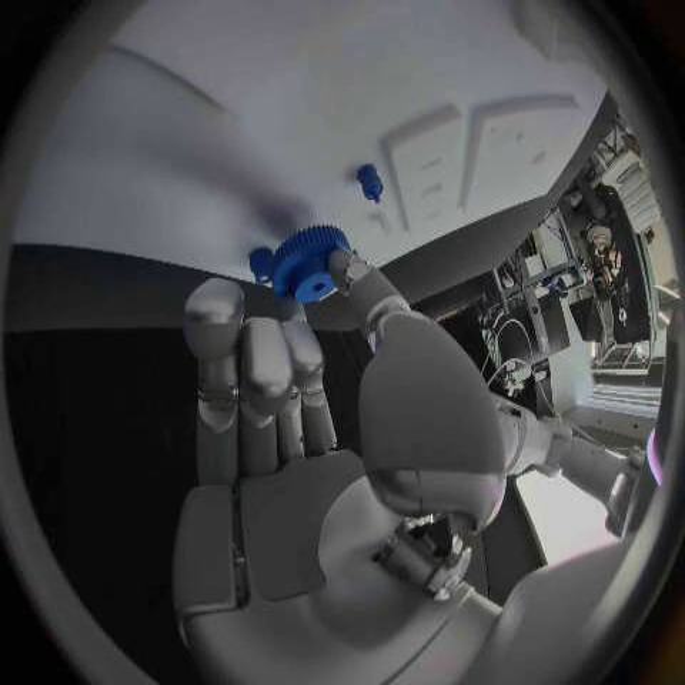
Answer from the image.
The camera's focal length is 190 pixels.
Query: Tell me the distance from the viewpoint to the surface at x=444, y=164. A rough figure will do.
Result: 105 mm
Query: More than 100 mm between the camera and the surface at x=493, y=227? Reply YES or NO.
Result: YES
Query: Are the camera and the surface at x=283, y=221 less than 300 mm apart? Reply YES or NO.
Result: YES
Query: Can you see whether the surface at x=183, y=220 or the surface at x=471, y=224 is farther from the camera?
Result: The surface at x=471, y=224
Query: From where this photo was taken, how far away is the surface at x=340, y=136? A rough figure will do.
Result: 81 mm
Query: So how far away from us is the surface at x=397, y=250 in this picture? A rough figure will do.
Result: 231 mm
